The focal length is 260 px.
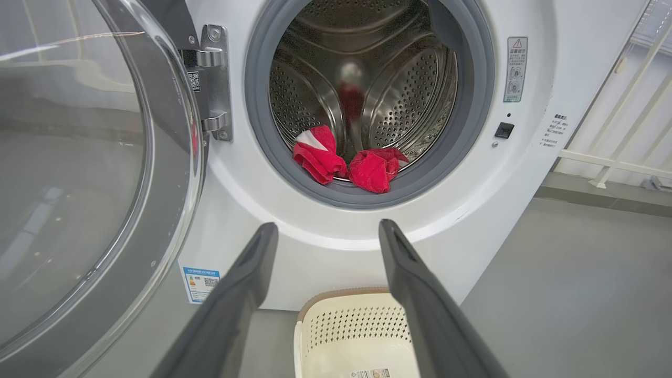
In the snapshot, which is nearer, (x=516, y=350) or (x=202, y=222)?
(x=202, y=222)

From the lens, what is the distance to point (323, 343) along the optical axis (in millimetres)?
474

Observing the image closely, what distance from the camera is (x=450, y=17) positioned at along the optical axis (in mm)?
295

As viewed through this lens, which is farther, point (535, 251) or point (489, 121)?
point (535, 251)

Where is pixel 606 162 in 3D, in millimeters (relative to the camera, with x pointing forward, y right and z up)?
(1101, 1215, 98)

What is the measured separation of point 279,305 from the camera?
1.652ft

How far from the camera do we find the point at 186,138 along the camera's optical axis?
18.0 cm

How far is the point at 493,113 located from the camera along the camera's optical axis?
33.6cm

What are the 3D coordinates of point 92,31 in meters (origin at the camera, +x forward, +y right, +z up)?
(0.153, -0.153, 0.096)

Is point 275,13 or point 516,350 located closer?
point 275,13

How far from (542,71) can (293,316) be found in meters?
0.57

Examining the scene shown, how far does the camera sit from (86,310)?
0.20 m

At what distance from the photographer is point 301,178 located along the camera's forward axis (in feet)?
1.24

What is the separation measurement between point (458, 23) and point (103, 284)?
0.43 m

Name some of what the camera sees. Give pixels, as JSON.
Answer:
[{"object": "washing machine door", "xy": [79, 184]}, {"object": "drum", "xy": [367, 79]}]

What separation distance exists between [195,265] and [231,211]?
14.3 centimetres

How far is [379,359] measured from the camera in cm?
47.6

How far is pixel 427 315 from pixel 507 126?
365 mm
